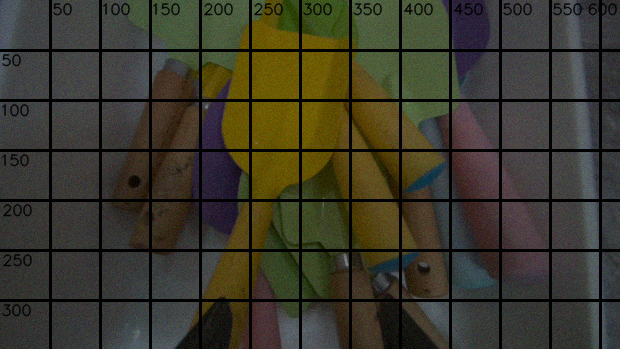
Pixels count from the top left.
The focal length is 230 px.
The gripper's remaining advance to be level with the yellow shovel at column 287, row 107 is 0.063 metres.
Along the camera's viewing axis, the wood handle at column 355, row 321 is 0.116 metres out.
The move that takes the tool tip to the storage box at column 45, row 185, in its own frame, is 0.110 metres left, 0.041 metres up and 0.023 metres forward.
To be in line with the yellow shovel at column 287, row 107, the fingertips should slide 0.009 metres left.
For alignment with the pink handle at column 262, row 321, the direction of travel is left.
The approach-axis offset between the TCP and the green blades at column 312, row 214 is 0.052 metres.
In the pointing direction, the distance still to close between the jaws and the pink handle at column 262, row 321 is 0.014 metres.
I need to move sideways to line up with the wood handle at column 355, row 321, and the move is 0.026 metres right.
